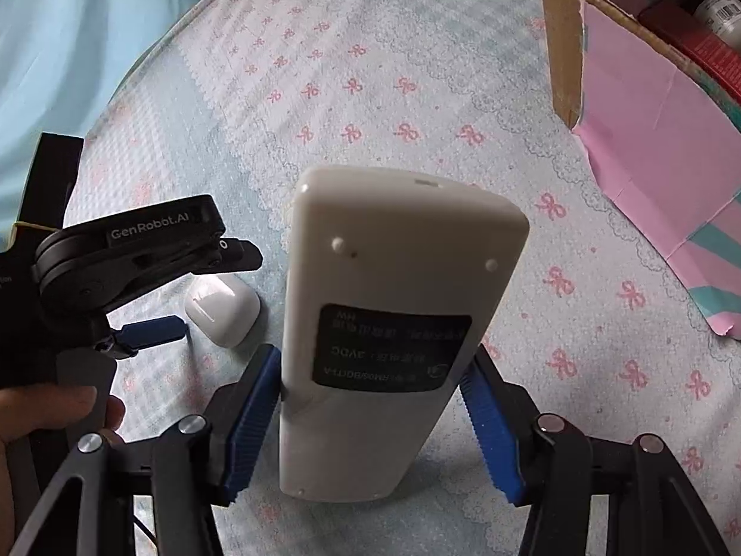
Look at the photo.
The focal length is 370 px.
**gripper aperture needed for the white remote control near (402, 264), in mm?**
Somewhere near 50 millimetres.

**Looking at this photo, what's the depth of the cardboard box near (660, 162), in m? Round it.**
It's 0.11 metres away.

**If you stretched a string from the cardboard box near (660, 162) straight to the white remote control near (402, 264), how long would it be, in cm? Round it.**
12 centimetres or so.

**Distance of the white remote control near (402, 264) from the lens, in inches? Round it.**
3 inches from the camera.

